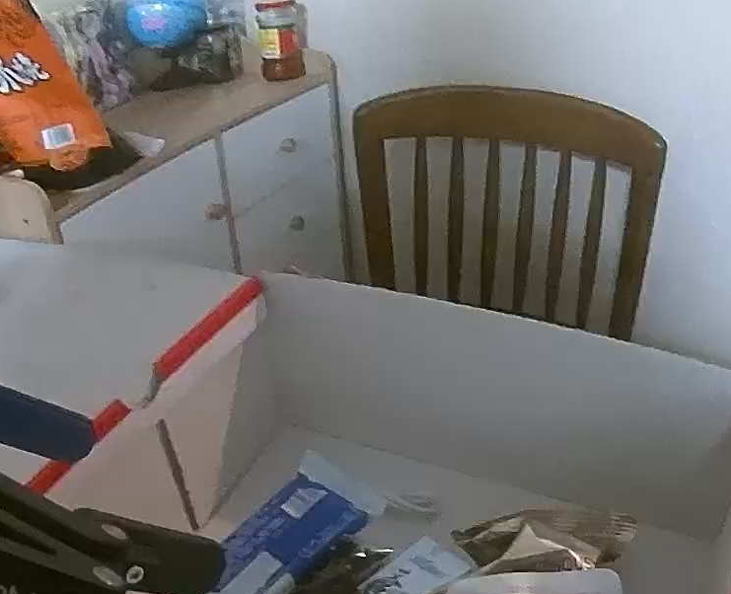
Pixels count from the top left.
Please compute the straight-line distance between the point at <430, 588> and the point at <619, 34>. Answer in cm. approx 89.4 cm
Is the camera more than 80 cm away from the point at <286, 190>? Yep
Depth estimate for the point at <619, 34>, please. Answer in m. The point at <619, 34> sits about 0.962 m away.
